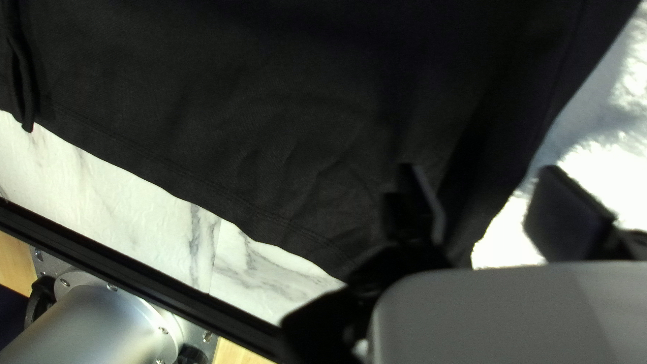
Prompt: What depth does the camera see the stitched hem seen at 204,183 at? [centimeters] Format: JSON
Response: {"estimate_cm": 21.7}

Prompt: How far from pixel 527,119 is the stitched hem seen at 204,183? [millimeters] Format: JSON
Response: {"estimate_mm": 169}

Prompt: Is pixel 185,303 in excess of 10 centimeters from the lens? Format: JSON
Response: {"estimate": true}

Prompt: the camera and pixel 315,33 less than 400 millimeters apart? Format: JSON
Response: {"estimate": true}

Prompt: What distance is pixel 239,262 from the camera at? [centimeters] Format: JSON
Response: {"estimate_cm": 25.2}

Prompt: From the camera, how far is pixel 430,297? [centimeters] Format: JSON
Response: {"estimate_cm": 7.6}

